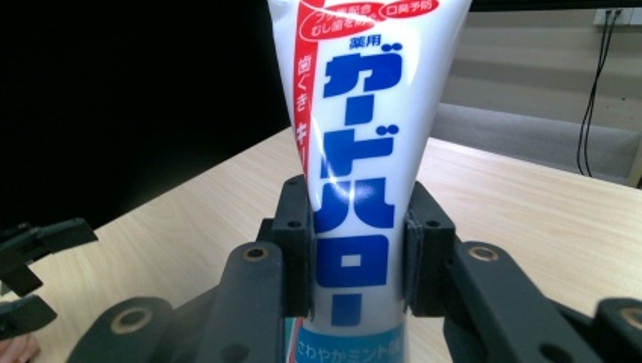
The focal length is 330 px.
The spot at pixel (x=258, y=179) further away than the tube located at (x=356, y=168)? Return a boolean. True
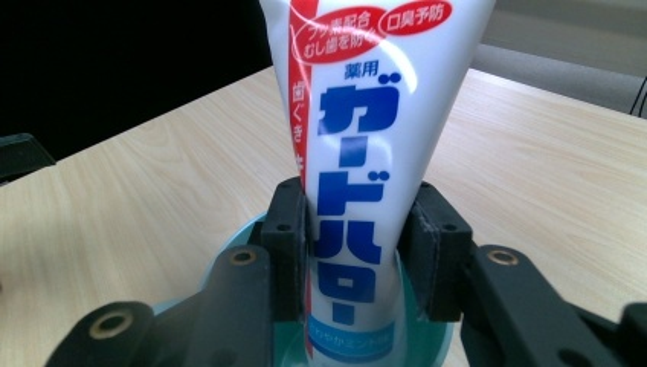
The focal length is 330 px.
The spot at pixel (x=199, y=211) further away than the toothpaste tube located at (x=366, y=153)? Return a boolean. True
